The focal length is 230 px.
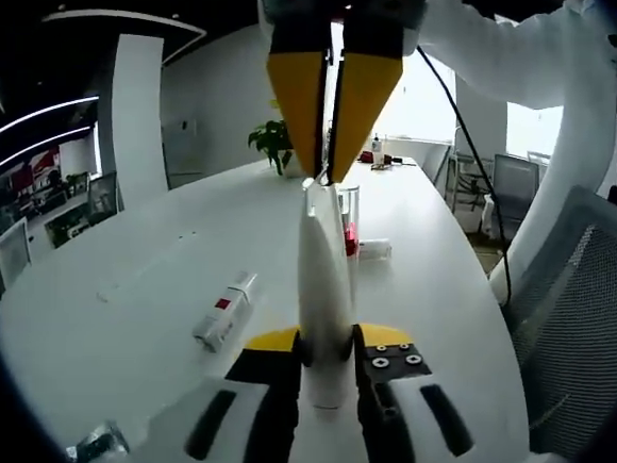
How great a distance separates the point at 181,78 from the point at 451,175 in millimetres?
4118

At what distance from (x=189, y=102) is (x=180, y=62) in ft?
3.124

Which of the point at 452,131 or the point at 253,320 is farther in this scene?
the point at 452,131

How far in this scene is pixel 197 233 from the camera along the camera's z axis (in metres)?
0.481

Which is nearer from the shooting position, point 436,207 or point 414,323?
point 414,323

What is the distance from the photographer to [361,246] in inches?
13.47

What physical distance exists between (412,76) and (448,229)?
2.268 meters

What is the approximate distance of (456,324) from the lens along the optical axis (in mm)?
205

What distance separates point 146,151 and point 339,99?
10.203ft

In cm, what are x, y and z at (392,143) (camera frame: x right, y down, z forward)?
(87.3, -93.2, 212.6)

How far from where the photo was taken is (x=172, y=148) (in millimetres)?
2961

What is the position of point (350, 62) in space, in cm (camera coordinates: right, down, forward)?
(1.4, -6.1, 6.4)

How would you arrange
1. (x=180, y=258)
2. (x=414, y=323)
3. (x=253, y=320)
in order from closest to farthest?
(x=414, y=323)
(x=253, y=320)
(x=180, y=258)

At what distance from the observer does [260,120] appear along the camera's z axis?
8.274 feet

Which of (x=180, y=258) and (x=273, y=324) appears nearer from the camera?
(x=273, y=324)

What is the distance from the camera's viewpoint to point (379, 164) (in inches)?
45.18

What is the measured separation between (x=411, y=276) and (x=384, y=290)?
55 millimetres

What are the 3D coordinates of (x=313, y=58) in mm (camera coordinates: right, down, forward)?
(0, -65, 66)

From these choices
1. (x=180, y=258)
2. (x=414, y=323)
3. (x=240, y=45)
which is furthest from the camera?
(x=240, y=45)

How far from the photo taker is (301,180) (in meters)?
0.916

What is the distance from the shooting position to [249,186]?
86.2cm

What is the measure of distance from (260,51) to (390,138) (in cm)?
201.2

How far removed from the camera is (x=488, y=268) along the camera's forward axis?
1.331 metres
